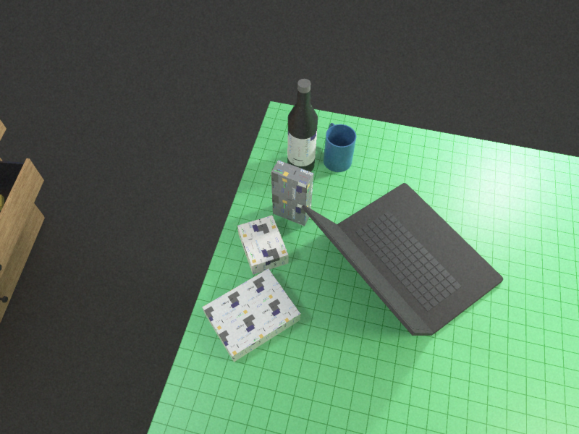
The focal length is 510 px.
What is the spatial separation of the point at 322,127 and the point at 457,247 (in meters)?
0.524

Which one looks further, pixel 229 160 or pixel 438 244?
pixel 229 160

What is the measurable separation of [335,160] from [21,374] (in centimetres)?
151.0

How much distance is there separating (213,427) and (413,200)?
74.7 centimetres

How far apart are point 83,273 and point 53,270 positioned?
13.5 centimetres

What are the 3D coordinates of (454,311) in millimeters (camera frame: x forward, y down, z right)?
(1182, 220, 385)

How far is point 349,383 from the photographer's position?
43.49 inches

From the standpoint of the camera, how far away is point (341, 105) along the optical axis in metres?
2.746

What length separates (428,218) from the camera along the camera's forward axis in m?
1.319

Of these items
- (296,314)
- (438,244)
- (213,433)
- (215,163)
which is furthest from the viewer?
(215,163)

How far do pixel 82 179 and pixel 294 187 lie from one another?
1.634 meters

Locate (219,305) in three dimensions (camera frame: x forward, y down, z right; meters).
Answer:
(1.155, 0.202, -0.159)

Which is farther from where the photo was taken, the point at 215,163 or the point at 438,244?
the point at 215,163

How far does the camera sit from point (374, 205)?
134.0 cm

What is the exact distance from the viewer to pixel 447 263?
1249mm

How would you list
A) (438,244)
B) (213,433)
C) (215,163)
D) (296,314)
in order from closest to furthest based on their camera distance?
(213,433)
(296,314)
(438,244)
(215,163)

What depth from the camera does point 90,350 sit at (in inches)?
79.45

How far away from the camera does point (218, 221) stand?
2345 millimetres

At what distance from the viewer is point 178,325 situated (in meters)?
2.076

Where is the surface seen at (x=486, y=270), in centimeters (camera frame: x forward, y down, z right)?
(124.0, 13.0, 48.1)

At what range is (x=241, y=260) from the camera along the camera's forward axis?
1263 mm

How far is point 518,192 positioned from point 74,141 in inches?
83.97
